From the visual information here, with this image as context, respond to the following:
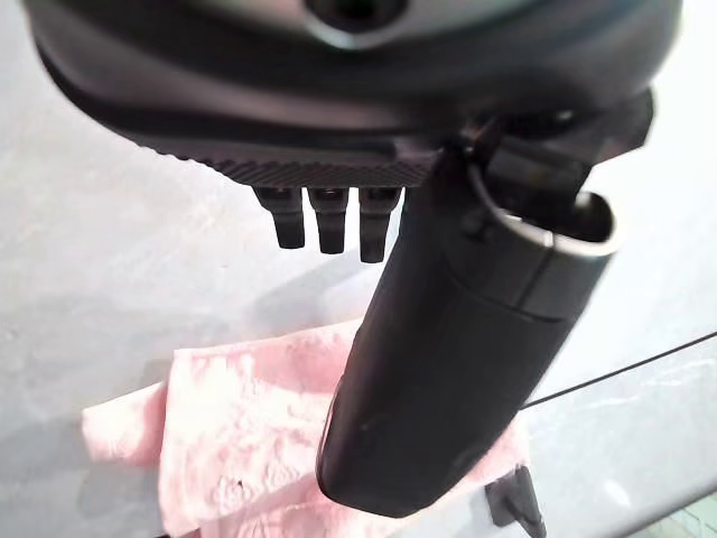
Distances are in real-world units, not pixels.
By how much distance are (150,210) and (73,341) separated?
0.15m

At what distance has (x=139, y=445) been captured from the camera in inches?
10.89

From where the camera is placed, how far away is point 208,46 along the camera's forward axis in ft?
0.14

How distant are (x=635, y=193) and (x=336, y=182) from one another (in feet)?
1.69

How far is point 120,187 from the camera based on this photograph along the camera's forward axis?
1.082ft

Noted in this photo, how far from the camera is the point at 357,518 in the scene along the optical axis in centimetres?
31.4

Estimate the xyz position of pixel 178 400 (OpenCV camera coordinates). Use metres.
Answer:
(-0.160, 0.105, 0.293)

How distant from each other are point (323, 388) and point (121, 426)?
16.5cm

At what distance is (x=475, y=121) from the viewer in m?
0.05

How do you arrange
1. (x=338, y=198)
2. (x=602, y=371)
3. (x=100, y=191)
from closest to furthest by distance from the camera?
1. (x=338, y=198)
2. (x=100, y=191)
3. (x=602, y=371)

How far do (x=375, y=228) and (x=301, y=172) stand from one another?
0.09 metres

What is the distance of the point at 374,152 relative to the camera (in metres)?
0.05

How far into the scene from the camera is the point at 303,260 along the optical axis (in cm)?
36.0

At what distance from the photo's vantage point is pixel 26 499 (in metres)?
0.33

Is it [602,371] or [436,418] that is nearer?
[436,418]

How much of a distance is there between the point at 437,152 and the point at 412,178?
2.7 centimetres

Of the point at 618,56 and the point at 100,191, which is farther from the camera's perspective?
the point at 100,191

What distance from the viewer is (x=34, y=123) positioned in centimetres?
31.5

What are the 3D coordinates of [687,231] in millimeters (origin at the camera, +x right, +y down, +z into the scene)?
(438, -65, 452)

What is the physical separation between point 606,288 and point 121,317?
562mm

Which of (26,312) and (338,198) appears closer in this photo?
(338,198)

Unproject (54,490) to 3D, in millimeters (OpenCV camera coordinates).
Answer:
(-310, 213, 332)

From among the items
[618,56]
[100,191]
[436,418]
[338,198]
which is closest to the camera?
[618,56]
